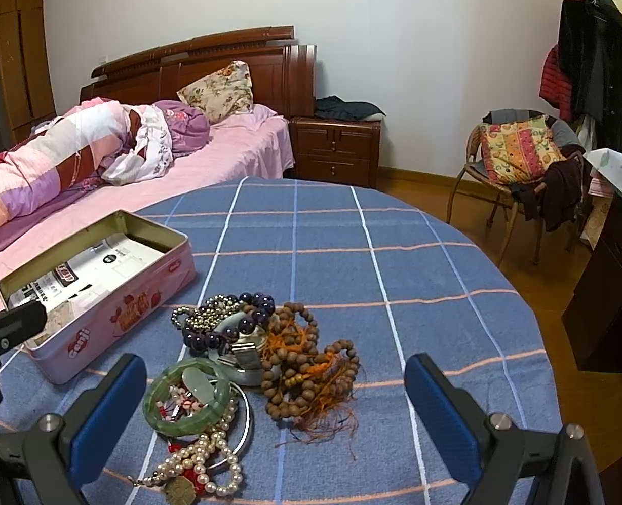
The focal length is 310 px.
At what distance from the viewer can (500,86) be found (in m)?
1.603

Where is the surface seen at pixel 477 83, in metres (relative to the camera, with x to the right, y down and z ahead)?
(1.148, -1.127, 1.639)

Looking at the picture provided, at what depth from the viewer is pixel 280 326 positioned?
22.2cm

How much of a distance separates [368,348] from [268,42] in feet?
6.629

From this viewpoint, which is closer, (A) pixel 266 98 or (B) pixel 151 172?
(B) pixel 151 172

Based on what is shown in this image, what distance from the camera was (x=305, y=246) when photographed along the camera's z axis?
1.188 ft

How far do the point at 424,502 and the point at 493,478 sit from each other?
0.135m

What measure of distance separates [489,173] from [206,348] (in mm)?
1396

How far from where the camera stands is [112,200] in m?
0.837

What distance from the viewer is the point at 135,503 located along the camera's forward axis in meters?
0.121

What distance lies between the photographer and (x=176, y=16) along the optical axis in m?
1.647

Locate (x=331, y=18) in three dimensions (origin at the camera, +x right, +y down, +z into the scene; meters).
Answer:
(0.187, -1.510, 1.590)

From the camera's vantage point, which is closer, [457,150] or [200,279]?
[200,279]

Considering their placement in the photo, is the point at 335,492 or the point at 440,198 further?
the point at 440,198

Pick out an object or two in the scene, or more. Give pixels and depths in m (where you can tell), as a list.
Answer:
- blue checked tablecloth [383, 276]: 0.320 m
- pearl string [201, 461]
- bed [214, 154]: 1.195 m
- nightstand [335, 150]: 1.726 m
- chair [473, 144]: 1.316 m
- green jade bangle [186, 395]

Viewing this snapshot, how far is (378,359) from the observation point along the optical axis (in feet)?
0.768

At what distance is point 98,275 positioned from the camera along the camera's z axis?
300 mm

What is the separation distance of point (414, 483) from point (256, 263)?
10.46 inches
